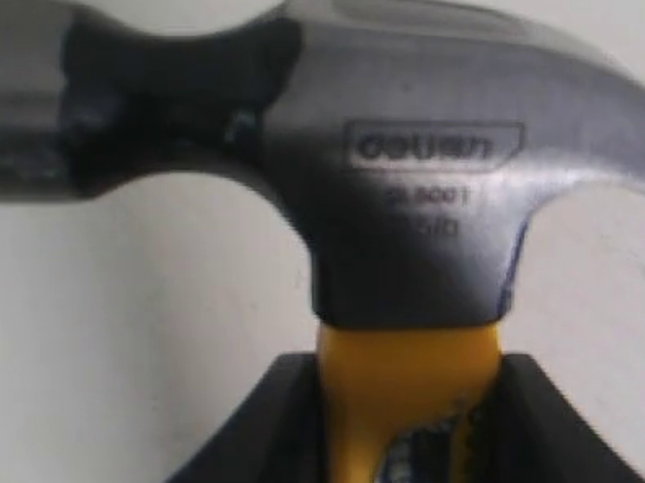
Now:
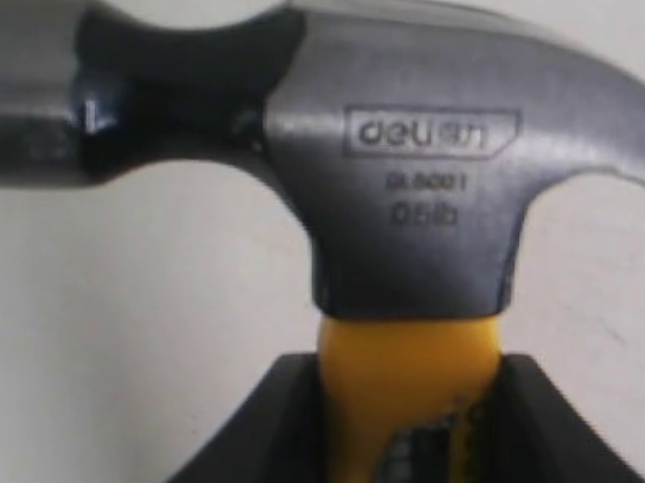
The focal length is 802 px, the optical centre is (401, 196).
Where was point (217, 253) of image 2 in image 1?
hidden
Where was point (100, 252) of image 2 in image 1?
hidden
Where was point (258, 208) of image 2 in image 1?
hidden
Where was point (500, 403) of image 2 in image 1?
on the gripper
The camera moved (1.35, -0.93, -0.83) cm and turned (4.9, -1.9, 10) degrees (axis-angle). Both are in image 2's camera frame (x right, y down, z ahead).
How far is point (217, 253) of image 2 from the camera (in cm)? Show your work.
Match in image 1: hidden, so can't triangulate
Depth: about 16.7 cm
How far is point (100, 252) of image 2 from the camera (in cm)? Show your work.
Match in image 1: hidden, so can't triangulate
Depth: about 16.7 cm
